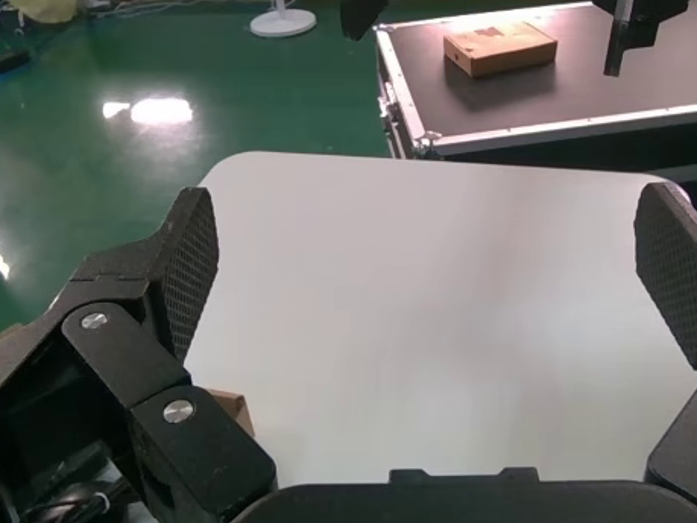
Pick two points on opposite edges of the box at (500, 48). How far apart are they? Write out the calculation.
Actual span ≈ 28.7 cm
Endpoints: (449, 57), (555, 39)
Span in pixels = √((555 - 449)² + (57 - 39)²) = 108 px
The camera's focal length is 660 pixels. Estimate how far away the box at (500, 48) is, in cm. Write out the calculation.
Depth = focal length · actual span / span in pixels = 660 · 28.7 / 108 = 175.4 cm
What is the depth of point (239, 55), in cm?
331.3
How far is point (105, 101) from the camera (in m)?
2.872
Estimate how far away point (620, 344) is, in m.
0.588
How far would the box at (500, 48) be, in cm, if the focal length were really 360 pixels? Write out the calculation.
Depth = focal length · actual span / span in pixels = 360 · 28.7 / 108 = 95.7 cm
